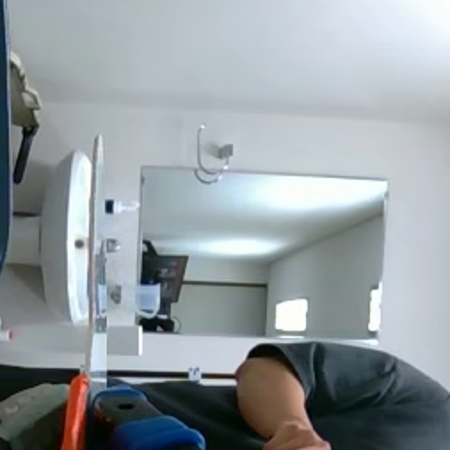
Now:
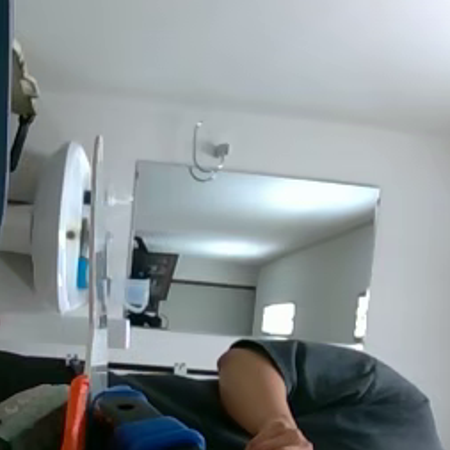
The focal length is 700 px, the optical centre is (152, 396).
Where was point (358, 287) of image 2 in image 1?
[370, 280]
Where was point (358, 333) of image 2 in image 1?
[372, 327]
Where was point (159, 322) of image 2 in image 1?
[171, 326]
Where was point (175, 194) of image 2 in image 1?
[181, 197]
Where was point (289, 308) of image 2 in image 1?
[301, 304]
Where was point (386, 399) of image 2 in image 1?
[408, 398]
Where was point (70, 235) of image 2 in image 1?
[78, 244]
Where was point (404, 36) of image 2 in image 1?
[405, 27]
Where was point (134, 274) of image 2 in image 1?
[144, 279]
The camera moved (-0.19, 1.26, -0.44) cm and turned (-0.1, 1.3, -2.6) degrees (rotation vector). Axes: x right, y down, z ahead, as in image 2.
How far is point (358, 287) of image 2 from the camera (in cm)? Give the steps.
Same point in image 1: (370, 280)
Lens distortion: small
With the camera's turn undone = (370, 280) rotated by (0.1, -1.3, 2.6) degrees = (358, 289)
Parallax in y = 289 − 287 = 2 px, too small to triangulate
Depth by eye ≈ 277.6 cm
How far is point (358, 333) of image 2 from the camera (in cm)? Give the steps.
Same point in image 1: (372, 327)
Lens distortion: small
With the camera's turn undone = (372, 327) rotated by (0.1, -1.3, 2.6) degrees = (358, 336)
Parallax in y = 336 − 333 = 3 px, too small to triangulate
Depth by eye ≈ 274.9 cm
